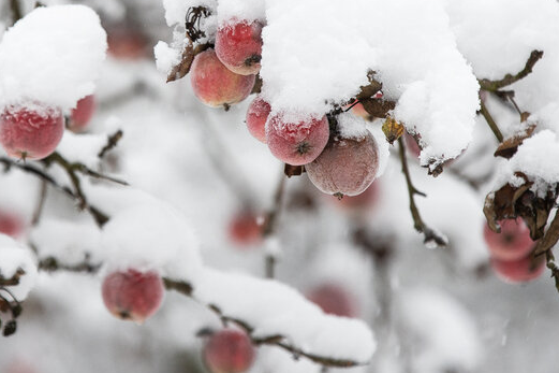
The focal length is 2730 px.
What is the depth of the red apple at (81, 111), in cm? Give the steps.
Edge pixels: (94, 95), (71, 130)
Physical span ≈ 2.9 cm
Span in pixels = √((94 − 71)² + (130 − 95)²) = 42 px
Depth = focal length × physical span ÷ span in pixels = 2730 × 2.9 ÷ 42 = 188.5 cm
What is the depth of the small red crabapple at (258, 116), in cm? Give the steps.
Edge pixels: (260, 97), (254, 138)
Physical span ≈ 2.5 cm
Span in pixels = √((260 − 254)² + (138 − 97)²) = 41 px
Depth = focal length × physical span ÷ span in pixels = 2730 × 2.5 ÷ 41 = 166.5 cm
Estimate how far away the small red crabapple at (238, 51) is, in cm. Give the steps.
Edge pixels: (238, 20), (238, 74)
Physical span ≈ 3.3 cm
Span in pixels = 74 − 20 = 54 px
Depth = focal length × physical span ÷ span in pixels = 2730 × 3.3 ÷ 54 = 166.8 cm
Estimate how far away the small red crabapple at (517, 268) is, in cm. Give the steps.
Edge pixels: (493, 270), (545, 267)
Physical span ≈ 3.6 cm
Span in pixels = √((545 − 493)² + (270 − 267)²) = 52 px
Depth = focal length × physical span ÷ span in pixels = 2730 × 3.6 ÷ 52 = 189.0 cm
